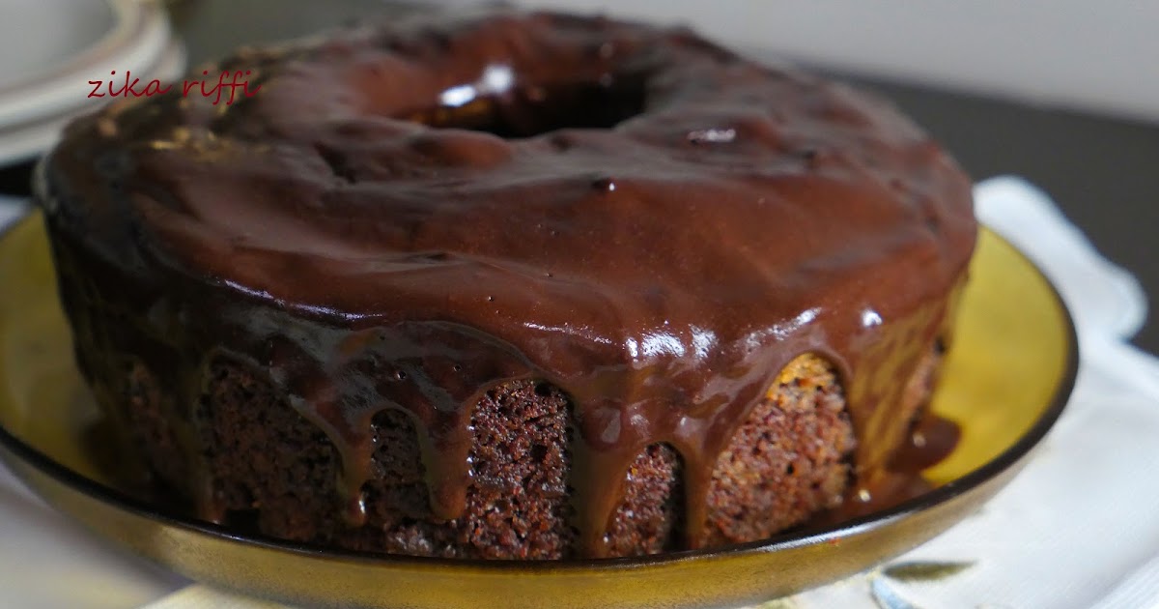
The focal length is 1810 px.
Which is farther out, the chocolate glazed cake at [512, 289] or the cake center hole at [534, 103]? cake center hole
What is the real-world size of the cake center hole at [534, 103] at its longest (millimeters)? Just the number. 73
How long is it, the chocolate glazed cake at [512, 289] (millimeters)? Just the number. 212
